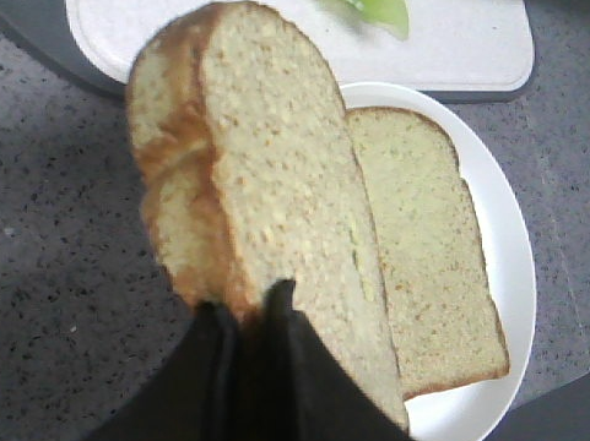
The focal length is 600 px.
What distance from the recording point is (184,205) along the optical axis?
12.0cm

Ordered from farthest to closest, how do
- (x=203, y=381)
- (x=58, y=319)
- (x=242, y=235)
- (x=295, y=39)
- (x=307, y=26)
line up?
(x=307, y=26)
(x=58, y=319)
(x=295, y=39)
(x=242, y=235)
(x=203, y=381)

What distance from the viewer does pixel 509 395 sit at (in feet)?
1.047

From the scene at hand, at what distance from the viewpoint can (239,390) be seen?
0.110m

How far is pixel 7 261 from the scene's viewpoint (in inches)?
8.48

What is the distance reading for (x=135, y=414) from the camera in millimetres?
78

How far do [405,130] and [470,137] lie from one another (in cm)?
5.0

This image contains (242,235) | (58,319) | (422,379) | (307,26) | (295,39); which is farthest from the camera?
(307,26)

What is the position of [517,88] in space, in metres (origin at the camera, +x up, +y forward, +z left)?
(0.084, 0.394, -0.141)

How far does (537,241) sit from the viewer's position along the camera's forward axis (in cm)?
38.7

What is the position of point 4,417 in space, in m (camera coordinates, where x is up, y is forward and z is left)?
(-0.069, 0.206, 0.101)

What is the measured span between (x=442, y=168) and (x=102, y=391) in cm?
20.0

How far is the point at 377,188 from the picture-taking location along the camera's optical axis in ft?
0.964

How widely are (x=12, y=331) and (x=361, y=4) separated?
0.221 m

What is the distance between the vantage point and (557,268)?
0.393 meters

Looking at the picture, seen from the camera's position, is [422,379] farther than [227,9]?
Yes

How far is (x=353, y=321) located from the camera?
5.92 inches

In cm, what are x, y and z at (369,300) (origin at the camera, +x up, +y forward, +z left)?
(-2.1, 15.9, -2.0)

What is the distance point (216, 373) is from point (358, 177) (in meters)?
0.091

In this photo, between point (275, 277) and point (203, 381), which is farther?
point (275, 277)

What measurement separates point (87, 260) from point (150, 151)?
4.71 inches

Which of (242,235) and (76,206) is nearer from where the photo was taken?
(242,235)

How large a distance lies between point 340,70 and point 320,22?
0.089ft
